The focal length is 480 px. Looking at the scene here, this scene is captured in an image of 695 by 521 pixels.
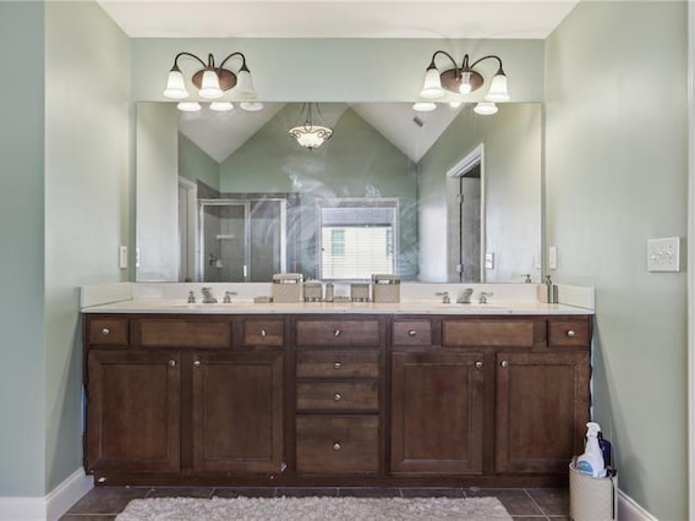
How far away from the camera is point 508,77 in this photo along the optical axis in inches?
105

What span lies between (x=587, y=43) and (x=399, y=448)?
6.58ft

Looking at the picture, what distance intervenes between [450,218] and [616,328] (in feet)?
3.27

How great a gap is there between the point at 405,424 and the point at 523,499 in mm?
608

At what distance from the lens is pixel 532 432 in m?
2.15

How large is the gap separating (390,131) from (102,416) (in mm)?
2010

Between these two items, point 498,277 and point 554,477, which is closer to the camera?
point 554,477

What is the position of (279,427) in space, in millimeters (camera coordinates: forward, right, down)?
(2134, -301, 739)

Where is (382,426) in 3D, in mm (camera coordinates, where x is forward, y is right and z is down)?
(2143, 154, 733)

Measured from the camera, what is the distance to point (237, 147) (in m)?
2.65

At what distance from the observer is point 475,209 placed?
268cm

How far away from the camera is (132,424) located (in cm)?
214

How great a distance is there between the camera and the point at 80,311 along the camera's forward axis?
7.07 feet

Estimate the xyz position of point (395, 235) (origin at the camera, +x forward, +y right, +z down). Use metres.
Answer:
(2.68, 0.27, -0.14)

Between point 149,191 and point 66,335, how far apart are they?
3.06 feet

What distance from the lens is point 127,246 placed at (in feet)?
8.58

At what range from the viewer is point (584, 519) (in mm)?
1875

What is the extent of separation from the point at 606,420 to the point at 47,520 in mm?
2343

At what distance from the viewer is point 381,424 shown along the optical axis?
2143 mm

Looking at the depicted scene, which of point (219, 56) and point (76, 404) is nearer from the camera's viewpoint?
point (76, 404)
